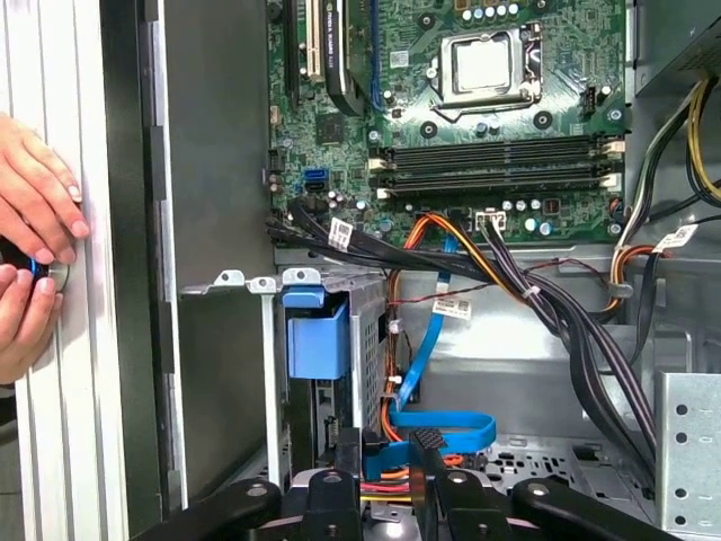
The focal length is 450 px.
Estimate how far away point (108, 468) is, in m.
0.419
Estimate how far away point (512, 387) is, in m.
0.328
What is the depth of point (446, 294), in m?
0.269
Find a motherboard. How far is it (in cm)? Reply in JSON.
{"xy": [477, 112], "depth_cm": 30.4}
